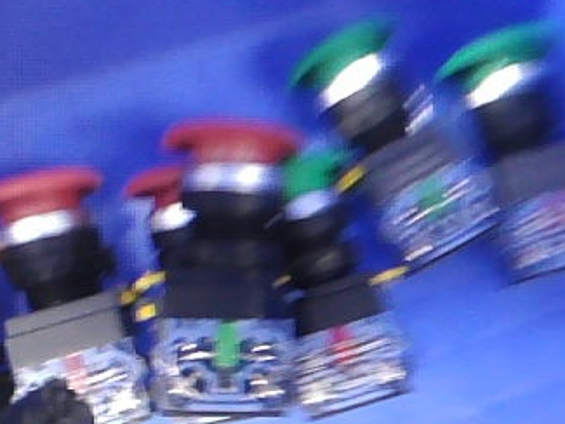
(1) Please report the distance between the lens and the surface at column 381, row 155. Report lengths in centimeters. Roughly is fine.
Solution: Around 26cm
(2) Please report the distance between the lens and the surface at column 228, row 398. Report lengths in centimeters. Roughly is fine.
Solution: Around 22cm
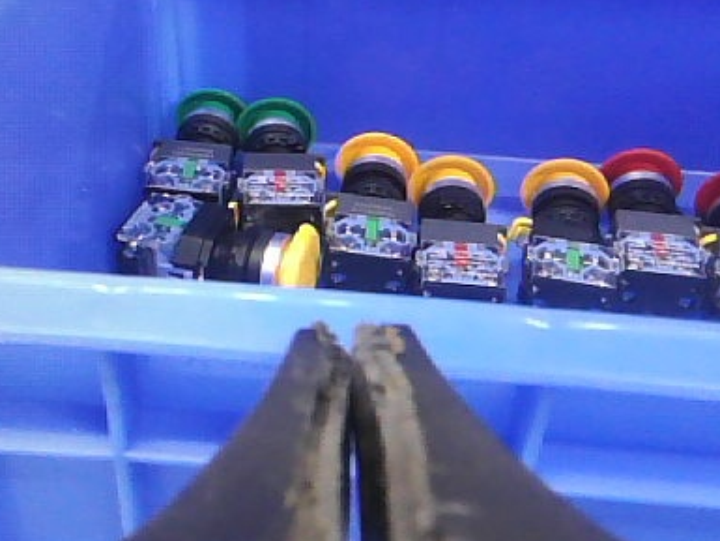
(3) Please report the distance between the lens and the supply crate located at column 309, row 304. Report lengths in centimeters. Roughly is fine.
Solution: Around 14cm
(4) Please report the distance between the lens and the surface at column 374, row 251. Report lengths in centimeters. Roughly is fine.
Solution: Around 36cm
